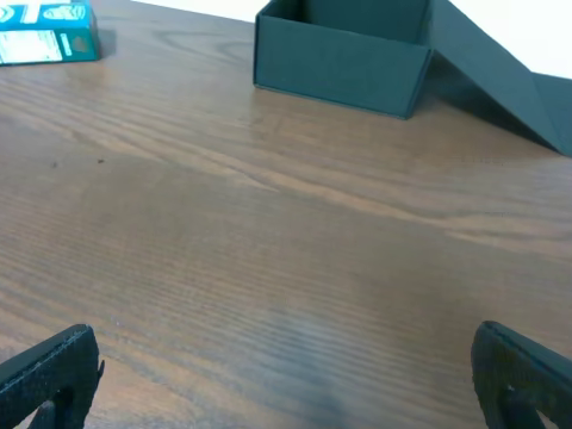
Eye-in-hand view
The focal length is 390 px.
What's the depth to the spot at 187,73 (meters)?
0.456 m.
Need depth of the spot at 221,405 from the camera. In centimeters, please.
Somewhere near 21.0 cm.
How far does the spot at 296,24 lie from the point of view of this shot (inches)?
Close to 15.2 in.
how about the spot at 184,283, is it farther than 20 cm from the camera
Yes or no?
Yes.
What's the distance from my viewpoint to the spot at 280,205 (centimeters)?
Depth: 31.8 cm.
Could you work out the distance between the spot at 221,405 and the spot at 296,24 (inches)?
It's about 13.7 in.
